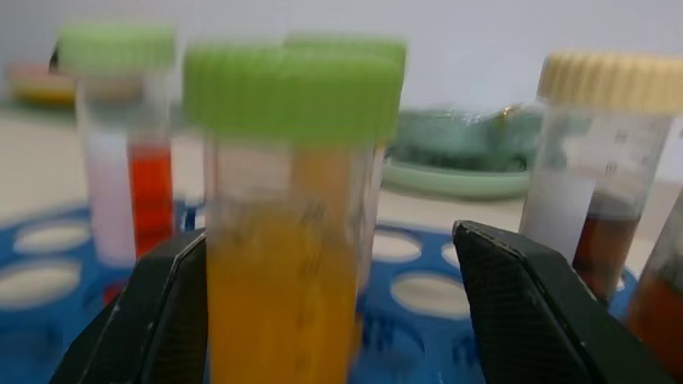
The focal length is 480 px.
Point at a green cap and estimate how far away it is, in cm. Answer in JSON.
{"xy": [273, 93], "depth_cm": 6.6}
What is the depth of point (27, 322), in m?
0.129
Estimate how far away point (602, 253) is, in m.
0.134
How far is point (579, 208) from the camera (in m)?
0.131
